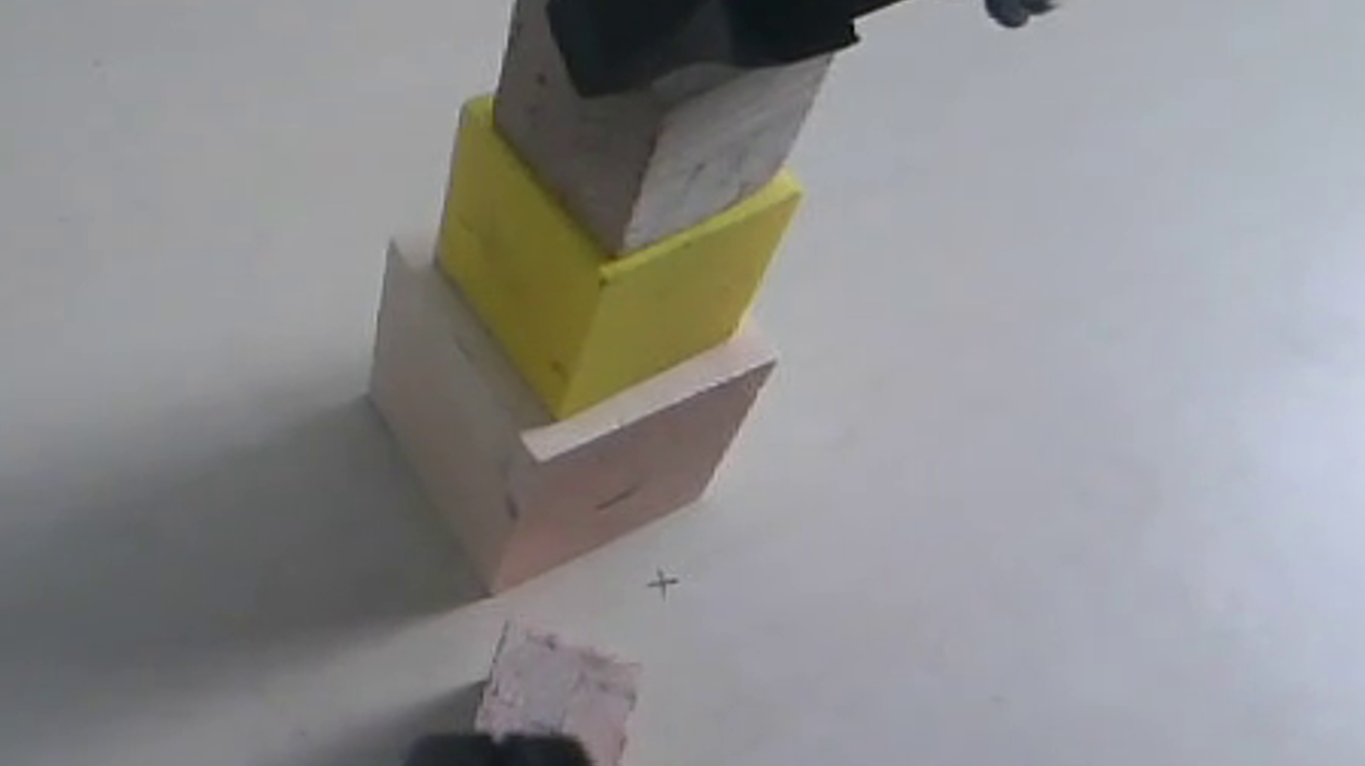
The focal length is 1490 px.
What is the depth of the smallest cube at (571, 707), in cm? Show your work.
Real size ≈ 3.8 cm
Edge pixels: (487, 678), (628, 727)
Size in the image = √((628 - 487)² + (727 - 678)²) = 149 px
Depth = focal length · real size / size in the image = 1490 · 3.8 / 149 = 38.0 cm
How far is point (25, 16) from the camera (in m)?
0.535
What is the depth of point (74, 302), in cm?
47.6
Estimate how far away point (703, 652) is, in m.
0.445
